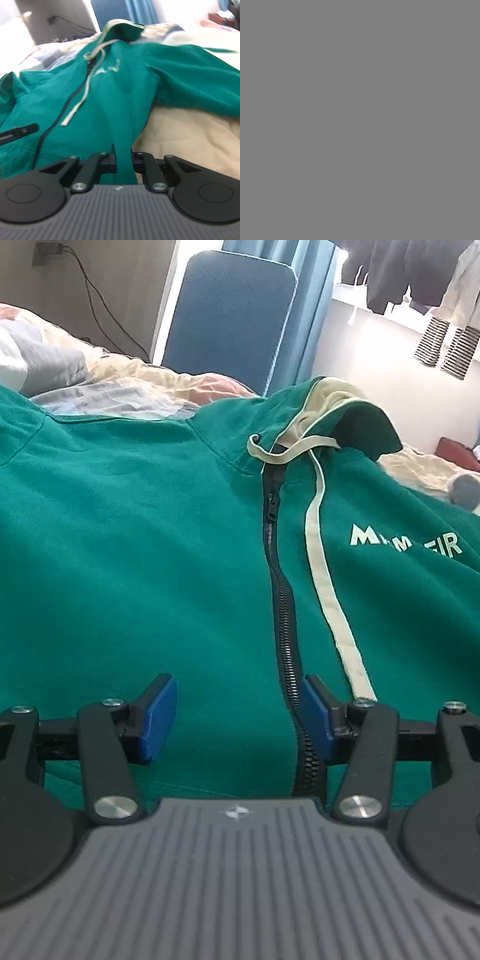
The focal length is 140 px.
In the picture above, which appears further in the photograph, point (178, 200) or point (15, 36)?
point (15, 36)

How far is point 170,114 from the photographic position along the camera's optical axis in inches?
8.03

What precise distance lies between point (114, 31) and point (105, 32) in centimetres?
3.1

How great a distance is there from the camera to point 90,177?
0.065 m

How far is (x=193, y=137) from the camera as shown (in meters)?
0.173

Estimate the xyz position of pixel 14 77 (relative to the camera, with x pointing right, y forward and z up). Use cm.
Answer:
(-44.9, 42.8, 17.5)

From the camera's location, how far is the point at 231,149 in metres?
0.139

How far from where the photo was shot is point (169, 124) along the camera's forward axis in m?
0.196

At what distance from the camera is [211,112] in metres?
0.178

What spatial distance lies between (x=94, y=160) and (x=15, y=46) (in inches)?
51.63

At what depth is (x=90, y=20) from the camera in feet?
3.762

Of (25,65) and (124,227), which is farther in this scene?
(25,65)

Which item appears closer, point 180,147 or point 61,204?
point 61,204

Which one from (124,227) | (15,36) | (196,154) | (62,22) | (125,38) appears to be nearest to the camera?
(124,227)

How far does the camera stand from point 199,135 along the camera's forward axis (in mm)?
171

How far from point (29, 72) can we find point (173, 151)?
0.628 metres

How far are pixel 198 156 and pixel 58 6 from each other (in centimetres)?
173.2

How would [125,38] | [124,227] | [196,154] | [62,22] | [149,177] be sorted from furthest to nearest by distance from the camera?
[62,22] → [125,38] → [196,154] → [149,177] → [124,227]

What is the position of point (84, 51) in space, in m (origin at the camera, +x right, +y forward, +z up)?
(-0.140, 0.476, 0.269)

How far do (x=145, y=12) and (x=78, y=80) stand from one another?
1.962 metres

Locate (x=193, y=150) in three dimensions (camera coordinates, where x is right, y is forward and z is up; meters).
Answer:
(0.098, 0.161, -0.042)

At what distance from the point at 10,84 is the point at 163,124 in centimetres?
59.9

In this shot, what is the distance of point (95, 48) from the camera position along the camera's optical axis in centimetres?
43.2
